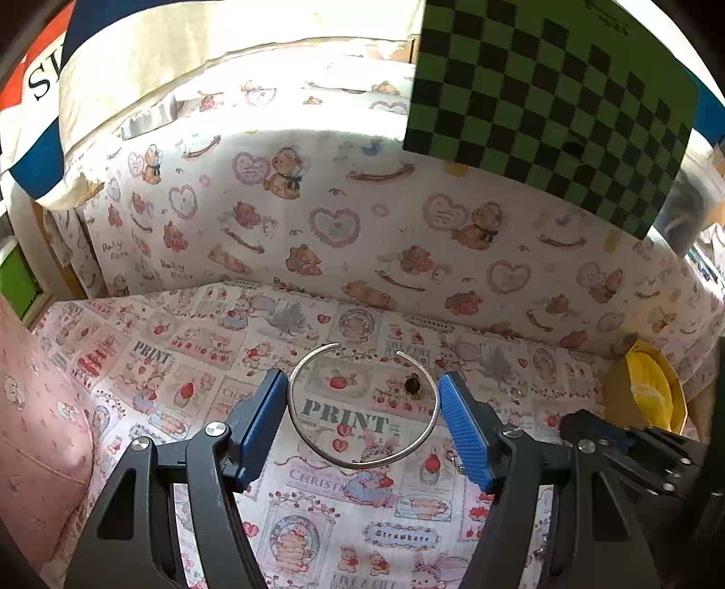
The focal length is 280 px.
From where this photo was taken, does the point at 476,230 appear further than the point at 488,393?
No

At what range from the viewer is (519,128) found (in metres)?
0.10

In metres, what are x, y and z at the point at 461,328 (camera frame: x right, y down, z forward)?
(0.087, 0.022, 0.230)

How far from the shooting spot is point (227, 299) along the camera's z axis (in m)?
0.23

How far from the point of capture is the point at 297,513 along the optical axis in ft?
0.40

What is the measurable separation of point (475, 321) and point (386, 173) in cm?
14.7

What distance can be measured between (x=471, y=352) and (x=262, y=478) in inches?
7.11

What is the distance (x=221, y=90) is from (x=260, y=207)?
17.6 centimetres

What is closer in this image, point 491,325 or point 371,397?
point 371,397

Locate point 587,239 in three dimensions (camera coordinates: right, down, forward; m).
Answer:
(0.162, -0.045, 0.146)

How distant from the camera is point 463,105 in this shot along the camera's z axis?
3.84 inches

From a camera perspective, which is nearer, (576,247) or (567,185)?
(567,185)

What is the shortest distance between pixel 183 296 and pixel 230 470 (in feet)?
0.77

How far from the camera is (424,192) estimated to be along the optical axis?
15.7 cm

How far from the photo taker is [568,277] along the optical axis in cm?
17.3

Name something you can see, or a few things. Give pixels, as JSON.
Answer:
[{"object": "thin stiff silver bangle", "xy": [362, 406]}]

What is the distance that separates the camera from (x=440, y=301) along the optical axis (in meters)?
0.22

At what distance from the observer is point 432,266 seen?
19.5 cm
